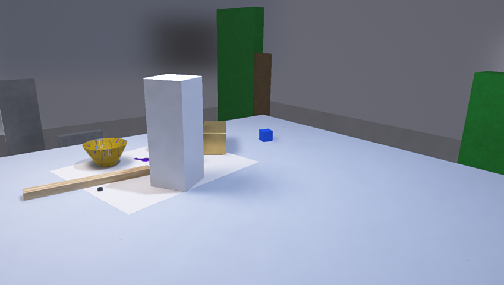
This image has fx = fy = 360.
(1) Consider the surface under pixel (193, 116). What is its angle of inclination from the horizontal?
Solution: ~90 degrees
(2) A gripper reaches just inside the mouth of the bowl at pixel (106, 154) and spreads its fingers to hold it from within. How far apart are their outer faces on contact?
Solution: ~9.4 centimeters
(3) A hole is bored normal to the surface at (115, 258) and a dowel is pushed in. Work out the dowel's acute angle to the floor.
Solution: ~90 degrees
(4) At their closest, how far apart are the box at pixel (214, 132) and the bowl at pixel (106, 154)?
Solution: ~17.6 centimeters
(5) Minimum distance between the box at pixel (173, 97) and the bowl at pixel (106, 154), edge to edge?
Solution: ~11.9 centimeters
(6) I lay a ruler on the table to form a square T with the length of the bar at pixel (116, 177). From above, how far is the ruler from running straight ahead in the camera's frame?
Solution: ~36 degrees
